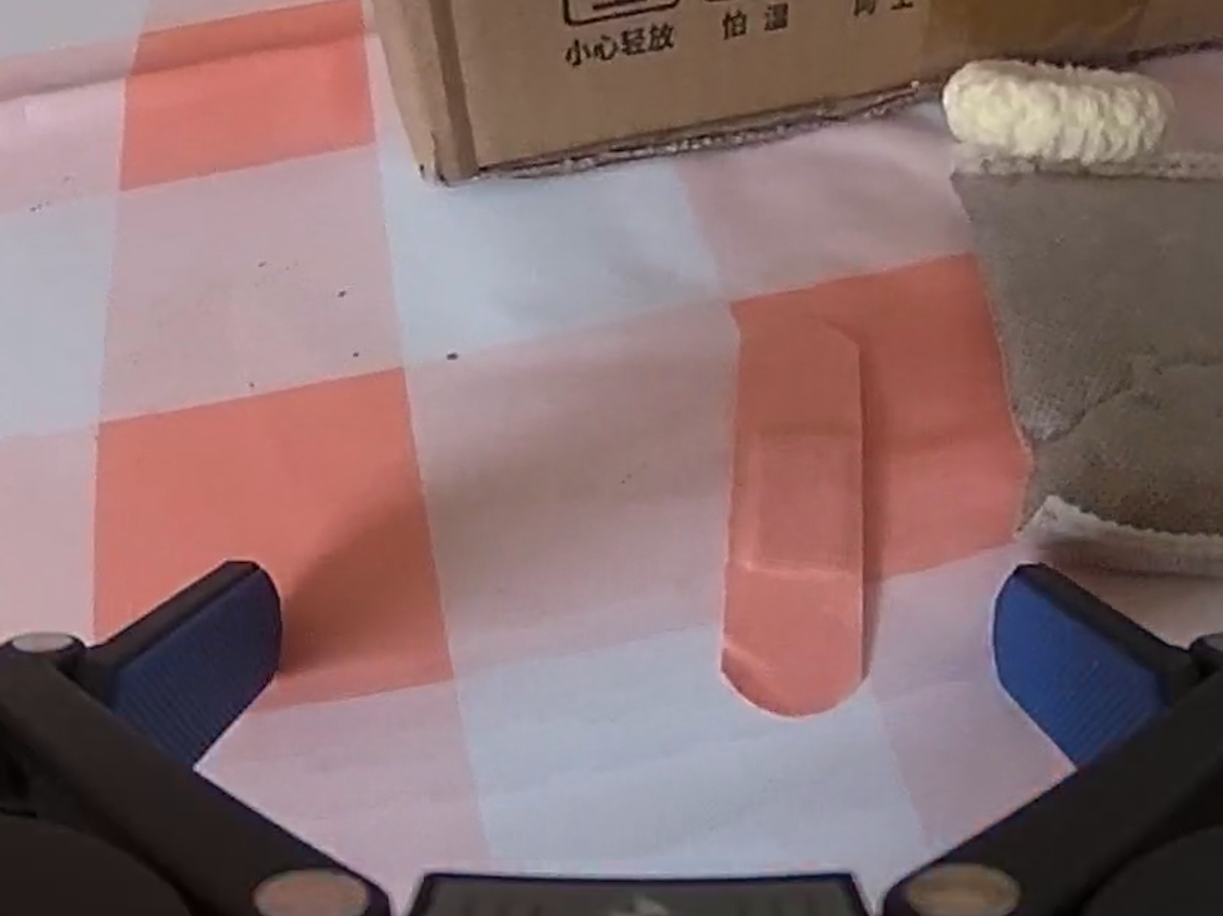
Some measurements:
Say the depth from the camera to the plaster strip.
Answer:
The depth is 6.2 inches.
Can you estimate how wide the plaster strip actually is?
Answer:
The plaster strip: about 0.8 inches.
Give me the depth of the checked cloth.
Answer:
7.5 inches or so.
